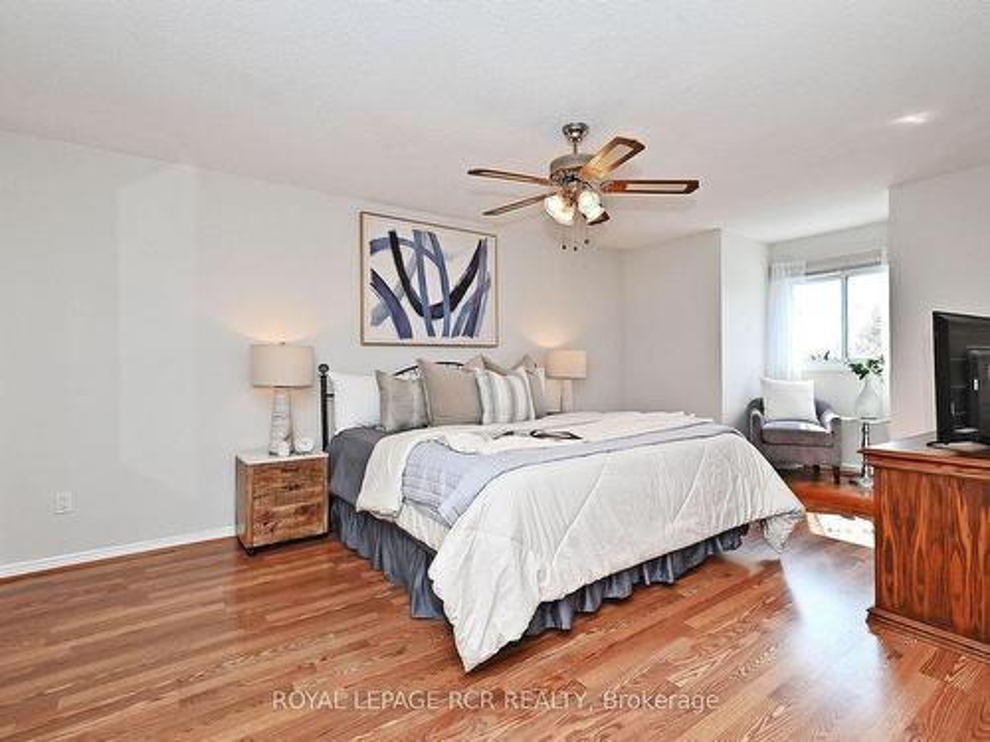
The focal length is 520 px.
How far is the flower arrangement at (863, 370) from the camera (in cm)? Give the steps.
Endpoints: (847, 366), (884, 361)
Real span ~ 33.7 cm
Span in pixels = sqrt((884 - 847)**2 + (366 - 361)**2) = 37 px
Distance = focal length * real span / span in pixels = 520 * 33.7 / 37 = 473.6 cm
